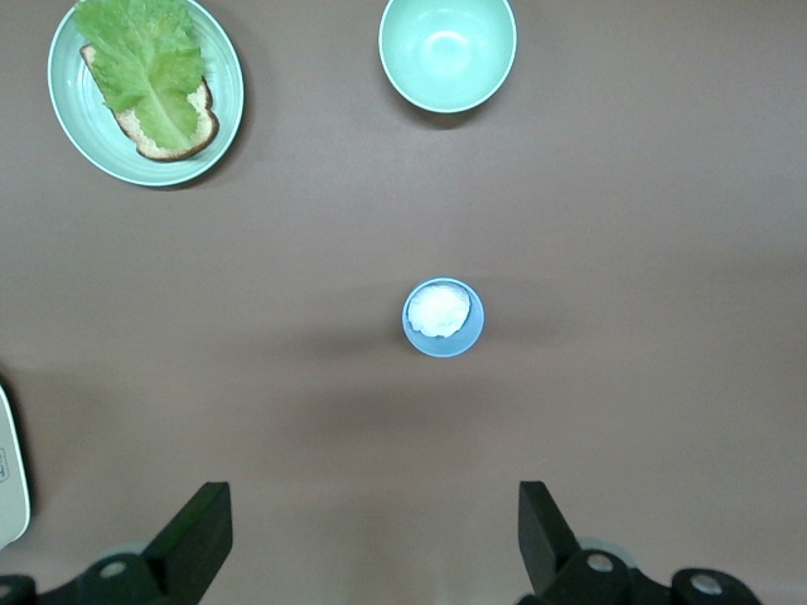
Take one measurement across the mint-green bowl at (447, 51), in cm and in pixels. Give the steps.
Physical size ≈ 13.1 cm
Edge pixels: (381, 56), (513, 56)
Apparent size = 513 - 381 = 132 px
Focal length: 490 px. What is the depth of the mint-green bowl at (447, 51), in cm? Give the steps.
Distance from the camera = focal length * physical size / apparent size = 490 * 13.1 / 132 = 48.6 cm
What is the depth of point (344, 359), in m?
0.58
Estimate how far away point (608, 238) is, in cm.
56.5
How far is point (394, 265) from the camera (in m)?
0.56
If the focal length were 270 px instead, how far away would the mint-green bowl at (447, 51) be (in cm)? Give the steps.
Distance from the camera = focal length * physical size / apparent size = 270 * 13.1 / 132 = 26.8 cm
